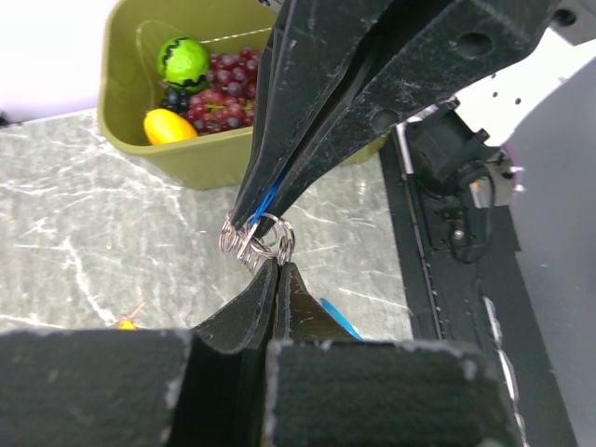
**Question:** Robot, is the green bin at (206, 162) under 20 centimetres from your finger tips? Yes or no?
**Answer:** No

